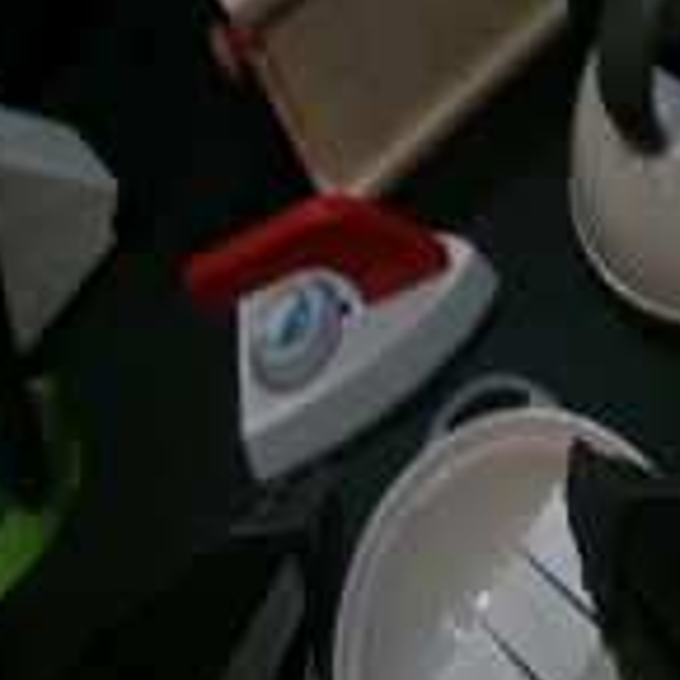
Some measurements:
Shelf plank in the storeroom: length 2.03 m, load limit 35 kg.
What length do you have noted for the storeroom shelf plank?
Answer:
The storeroom shelf plank is noted as 2.03 m long.
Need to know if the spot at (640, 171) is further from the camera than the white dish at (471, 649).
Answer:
Yes.
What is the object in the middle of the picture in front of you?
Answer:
It is a toy clothes iron.
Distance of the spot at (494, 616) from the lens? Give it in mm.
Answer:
234mm.
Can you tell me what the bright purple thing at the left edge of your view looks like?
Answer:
The bright thing at the left edge is green, not purple, and it has a curved shape.
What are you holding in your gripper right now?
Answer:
I don't appear to be holding or touching anything; the space between my jaws looks empty.
